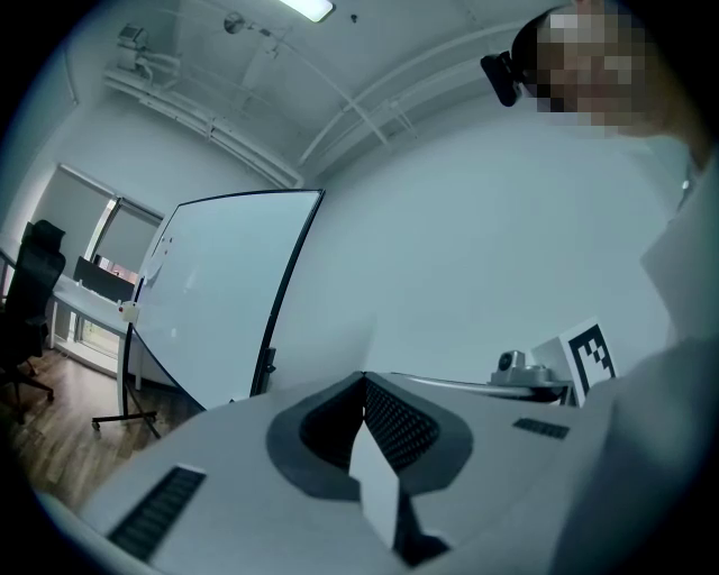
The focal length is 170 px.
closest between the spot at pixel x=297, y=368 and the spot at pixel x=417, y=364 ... the spot at pixel x=417, y=364
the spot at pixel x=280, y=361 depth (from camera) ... 1382mm
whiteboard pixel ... x=219, y=298
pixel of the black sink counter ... black sink counter not visible
